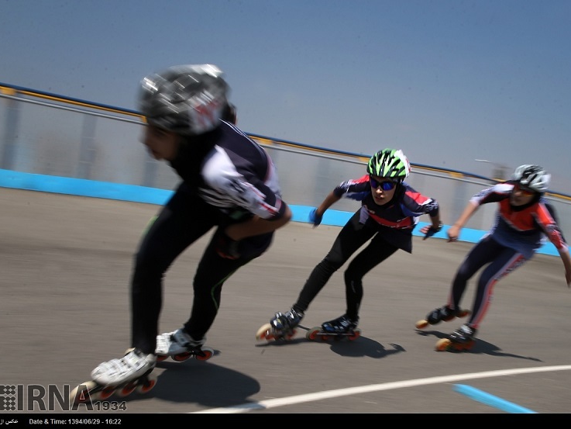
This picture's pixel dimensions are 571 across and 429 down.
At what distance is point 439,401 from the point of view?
4285 millimetres

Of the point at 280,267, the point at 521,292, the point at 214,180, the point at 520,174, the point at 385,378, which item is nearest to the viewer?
the point at 214,180

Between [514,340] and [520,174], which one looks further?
[514,340]

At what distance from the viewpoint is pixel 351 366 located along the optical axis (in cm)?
501

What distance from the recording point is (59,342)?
431cm

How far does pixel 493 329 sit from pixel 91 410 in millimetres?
5807

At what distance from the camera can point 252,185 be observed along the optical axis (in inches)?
123

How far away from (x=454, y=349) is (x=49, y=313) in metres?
4.05

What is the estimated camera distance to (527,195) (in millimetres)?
5927

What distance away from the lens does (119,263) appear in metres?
7.61

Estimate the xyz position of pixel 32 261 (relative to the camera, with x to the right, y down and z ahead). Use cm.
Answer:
(-301, 56, 676)

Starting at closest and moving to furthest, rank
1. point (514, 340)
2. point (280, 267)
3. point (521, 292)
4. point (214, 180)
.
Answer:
point (214, 180) → point (514, 340) → point (280, 267) → point (521, 292)

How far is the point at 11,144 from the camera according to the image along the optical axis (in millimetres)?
11570

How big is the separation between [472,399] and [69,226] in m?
7.05

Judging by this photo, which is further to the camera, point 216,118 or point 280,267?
point 280,267

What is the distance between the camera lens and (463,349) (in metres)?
6.15

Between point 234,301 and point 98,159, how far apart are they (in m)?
7.13

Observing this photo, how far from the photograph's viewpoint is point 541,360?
6287mm

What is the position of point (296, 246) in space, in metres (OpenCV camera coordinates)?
(0.22, 0.64, 11.52)

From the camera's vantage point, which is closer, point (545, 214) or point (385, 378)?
point (385, 378)

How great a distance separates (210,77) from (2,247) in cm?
533

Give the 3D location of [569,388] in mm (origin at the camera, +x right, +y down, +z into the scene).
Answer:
(2584, 1578, 5245)

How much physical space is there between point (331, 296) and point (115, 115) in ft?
23.8
